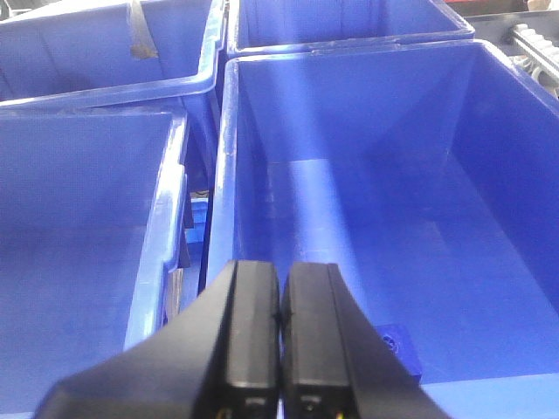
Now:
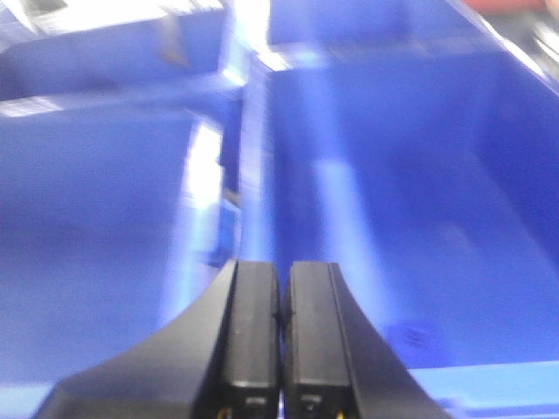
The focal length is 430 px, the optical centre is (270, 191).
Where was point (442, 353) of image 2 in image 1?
[415, 362]
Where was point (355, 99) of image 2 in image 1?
[330, 96]
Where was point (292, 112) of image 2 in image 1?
[266, 109]
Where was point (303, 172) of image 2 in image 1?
[278, 170]
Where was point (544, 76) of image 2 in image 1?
[517, 72]
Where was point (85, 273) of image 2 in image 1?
[47, 279]
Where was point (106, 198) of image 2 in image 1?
[70, 199]
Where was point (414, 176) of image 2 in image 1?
[390, 175]
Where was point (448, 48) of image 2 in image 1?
[424, 44]
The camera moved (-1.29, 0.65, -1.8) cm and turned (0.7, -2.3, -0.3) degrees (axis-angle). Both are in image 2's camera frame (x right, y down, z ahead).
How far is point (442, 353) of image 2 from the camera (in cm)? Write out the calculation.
Match in image 1: (415, 362)
Lens distortion: small
Without the rotation = (415, 362) rotated by (-0.7, 2.3, 0.3) degrees = (434, 371)
Disparity in y = 371 - 353 = 18 px
Pixels from centre = 371 - 191 = 180 px
Depth = (focal length * move down - pixels from centre * move ahead) / disparity = (430 * 0.65 - 180 * (-1.8)) / 18 = (279.5 - (-324)) / 18 = 603.5 / 18 = 33.5 cm
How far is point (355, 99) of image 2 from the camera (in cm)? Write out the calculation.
Match in image 1: (330, 96)
Lens distortion: small
Without the rotation = (330, 96) rotated by (-0.7, 2.3, 0.3) degrees = (348, 101)
Disparity in x = 348 - 355 = -7 px, too small to triangulate
Estimated depth ≈ 62.0 cm
